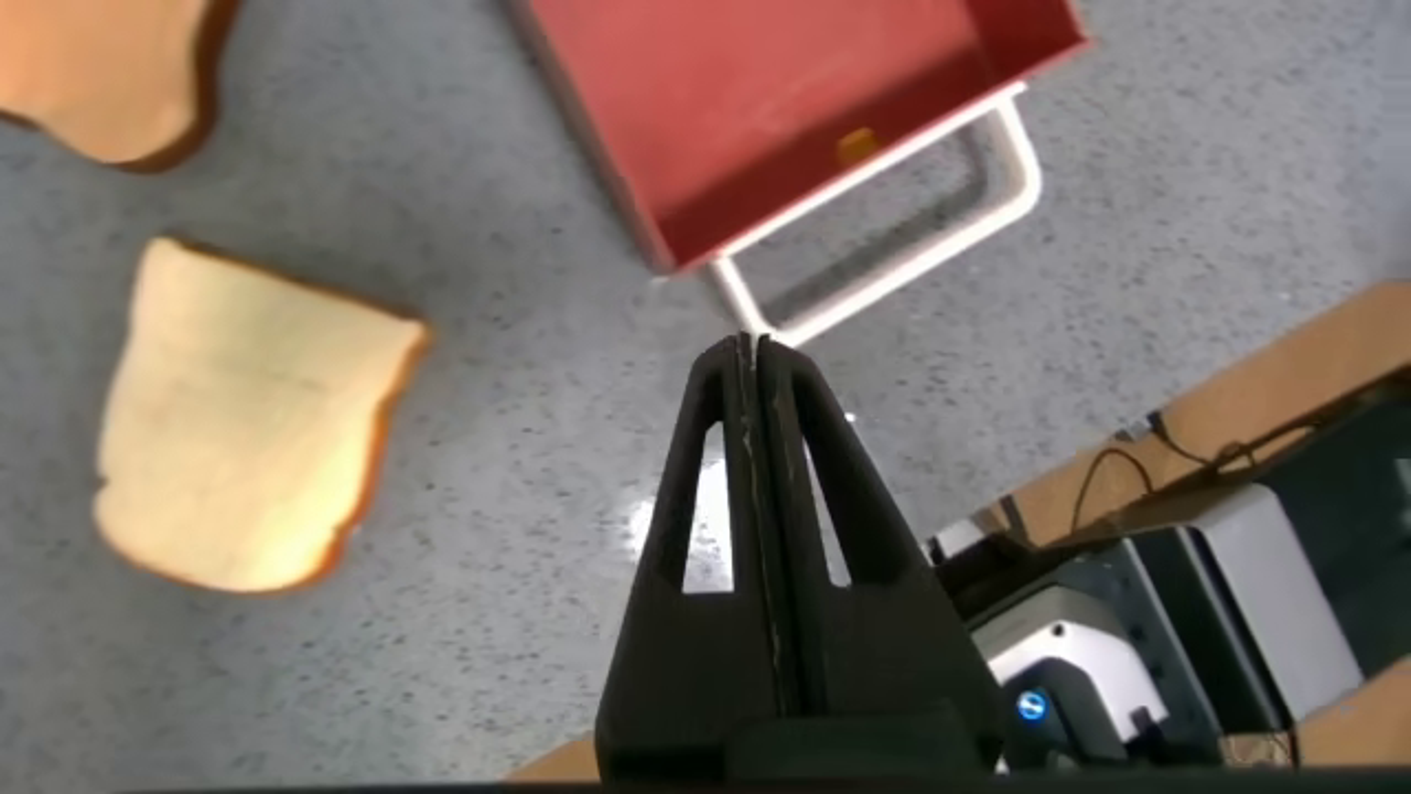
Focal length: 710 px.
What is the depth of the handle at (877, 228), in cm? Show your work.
Actual size ≈ 15.2 cm
Edges: (734, 311), (1029, 141)
Size in the image = √((1029 - 734)² + (311 - 141)²) = 340 px
Distance = focal length · actual size / size in the image = 710 · 15.2 / 340 = 31.7 cm
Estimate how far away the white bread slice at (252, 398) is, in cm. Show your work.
Actual size ≈ 12.9 cm
Edges: (191, 583), (290, 284)
Size in the image = √((290 - 191)² + (583 - 284)²) = 315 px
Distance = focal length · actual size / size in the image = 710 · 12.9 / 315 = 29.1 cm
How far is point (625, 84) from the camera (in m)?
0.316
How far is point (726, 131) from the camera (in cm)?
32.5
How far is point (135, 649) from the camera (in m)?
0.305
